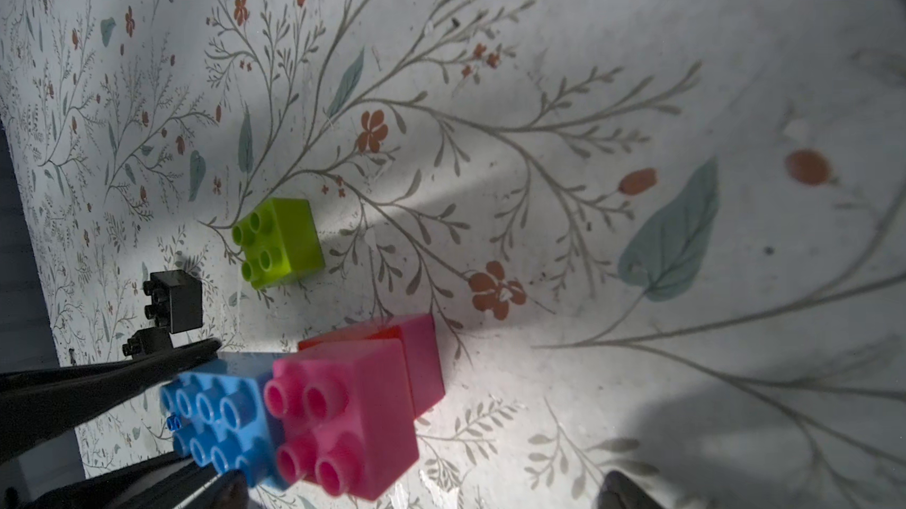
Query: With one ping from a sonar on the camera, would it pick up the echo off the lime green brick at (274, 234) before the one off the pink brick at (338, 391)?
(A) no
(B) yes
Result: A
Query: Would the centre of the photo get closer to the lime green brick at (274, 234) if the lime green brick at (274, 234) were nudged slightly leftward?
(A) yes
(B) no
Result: B
